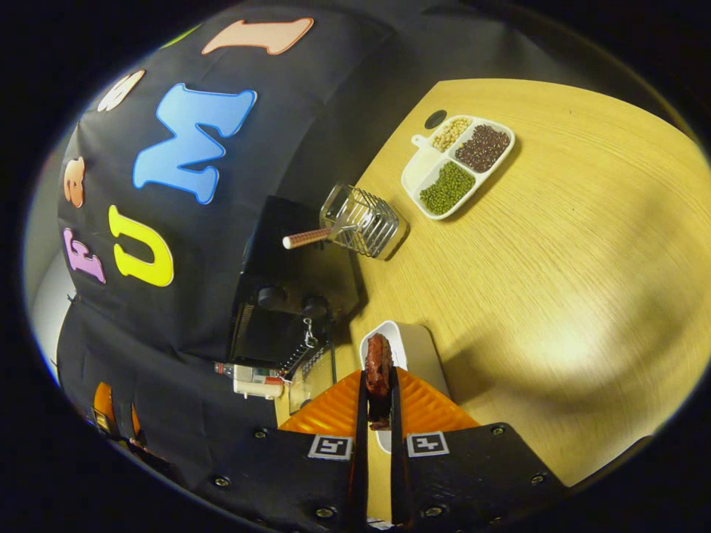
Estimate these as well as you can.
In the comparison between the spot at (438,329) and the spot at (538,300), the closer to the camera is the spot at (538,300).
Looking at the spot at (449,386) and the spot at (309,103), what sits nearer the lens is the spot at (449,386).
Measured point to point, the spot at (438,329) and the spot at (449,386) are 6.6 cm apart.
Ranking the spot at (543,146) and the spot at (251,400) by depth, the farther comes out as the spot at (251,400).
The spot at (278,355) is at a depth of 44.0 cm.
